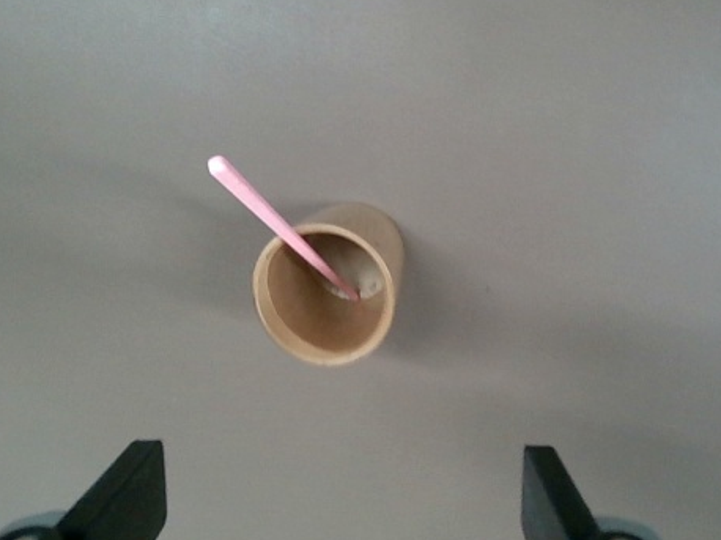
What distance separates the surface at (84, 284) from the camera? (Unit: centimetres) A rough figure will do. Answer in a sentence.
Answer:
I'd estimate 50cm.
So is the surface at (101, 246) further from the camera than 100cm, would you say?
Answer:
No
Report the point-to-point distance between the surface at (84, 284) and the surface at (101, 246). (Unit: centimetres) A rough figure will do. Answer in a sentence.
Answer:
It comes to 4cm.
Next: the surface at (657, 265) or the surface at (207, 395), which is closer to the camera? Answer in a sentence.
Answer:
The surface at (657, 265) sits closer.
